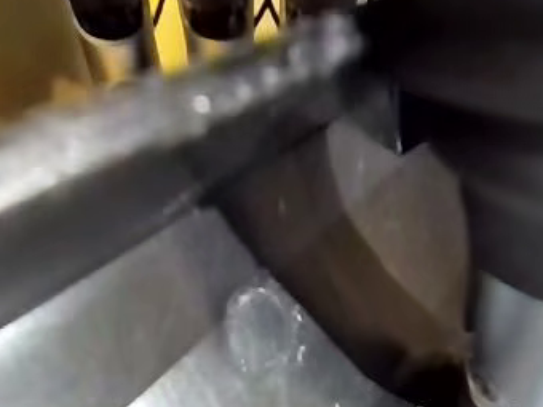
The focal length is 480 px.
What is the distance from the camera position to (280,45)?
0.091m

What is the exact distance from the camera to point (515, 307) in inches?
2.52

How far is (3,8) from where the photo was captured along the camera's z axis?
0.521 feet

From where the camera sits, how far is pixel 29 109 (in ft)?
0.432

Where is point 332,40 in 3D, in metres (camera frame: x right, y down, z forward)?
(0.011, -0.029, 0.091)

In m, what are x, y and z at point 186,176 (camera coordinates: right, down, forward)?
(-0.018, -0.005, 0.104)

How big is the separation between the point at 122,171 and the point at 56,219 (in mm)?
13

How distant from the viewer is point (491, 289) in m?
0.065

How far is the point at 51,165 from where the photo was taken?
0.232ft

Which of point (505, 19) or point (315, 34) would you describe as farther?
point (315, 34)

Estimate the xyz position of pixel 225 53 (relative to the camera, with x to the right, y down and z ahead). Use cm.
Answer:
(-0.8, -2.7, 9.3)

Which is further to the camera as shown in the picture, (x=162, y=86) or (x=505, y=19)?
(x=162, y=86)

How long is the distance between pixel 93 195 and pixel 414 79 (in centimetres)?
5.0

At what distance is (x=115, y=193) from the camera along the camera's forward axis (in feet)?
0.254

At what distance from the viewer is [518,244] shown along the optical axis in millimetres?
71

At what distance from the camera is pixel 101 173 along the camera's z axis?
0.243ft

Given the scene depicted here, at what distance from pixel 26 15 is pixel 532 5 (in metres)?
0.157

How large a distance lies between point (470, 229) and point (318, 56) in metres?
0.042
